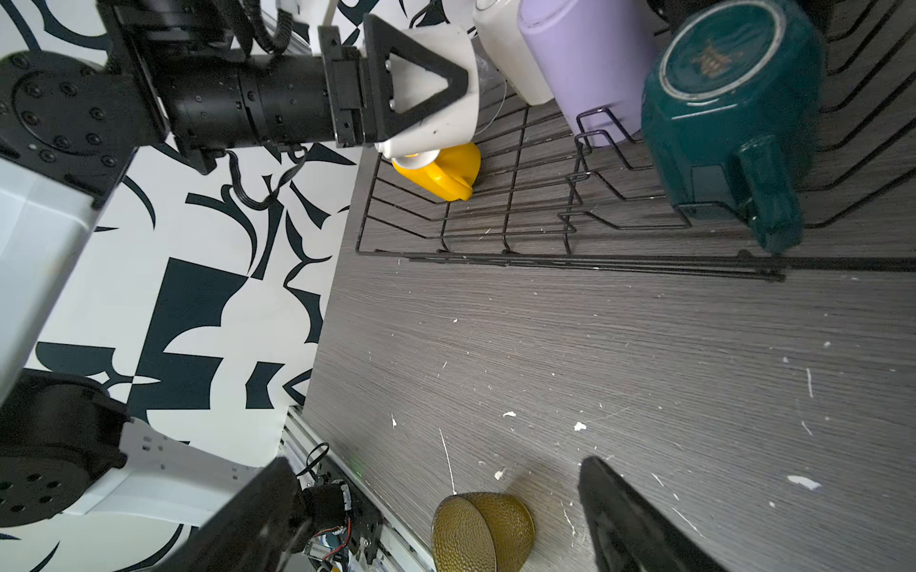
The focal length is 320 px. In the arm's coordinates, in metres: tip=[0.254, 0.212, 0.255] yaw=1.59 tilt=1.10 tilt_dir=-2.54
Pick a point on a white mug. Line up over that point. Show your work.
White mug: pixel (461, 123)
Going straight down, the gripper lands at: (670, 443)
Offset right in the image ~ -0.055 m
Offset up in the image ~ 0.221 m
Image right, in the arm's axes = (cos(yaw), sin(yaw)) = (cos(1.59), sin(1.59)) = (-0.019, 1.000)
Image up, in the arm's axes = (-sin(yaw), cos(yaw)) = (-1.000, -0.019)
Move = offset right * image right + offset up * image up = -0.055 * (-0.019, 1.000) + 0.221 * (-1.000, -0.019) = (-0.220, -0.059) m
New position = tip + move = (0.254, 0.212) + (-0.220, -0.059) = (0.034, 0.153) m
Length of the move = sqrt((-0.220)**2 + (-0.059)**2) = 0.228 m
Already lined up (within 0.02 m)? 0.228 >= 0.02, so no
